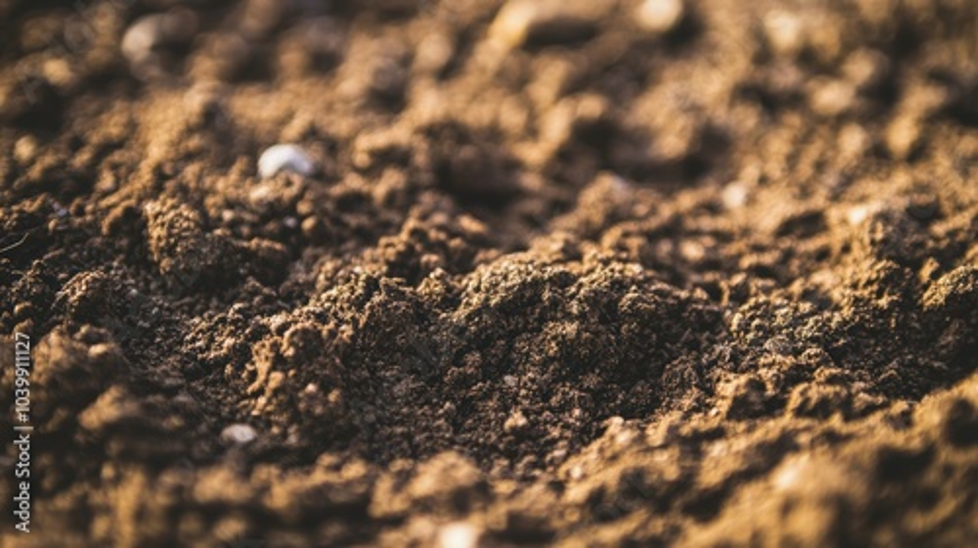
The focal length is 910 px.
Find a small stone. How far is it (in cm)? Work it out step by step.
Location: (155, 40)
Edge pixels: (128, 59), (192, 12)
Size in the image = sqrt((192 - 128)^2 + (59 - 12)^2) = 79 px
True size: about 2.0 cm
Depth = focal length * true size / size in the image = 910 * 2.0 / 79 = 23.0 cm
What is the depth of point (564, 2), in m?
0.240
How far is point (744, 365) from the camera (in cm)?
16.4
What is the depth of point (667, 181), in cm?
20.6
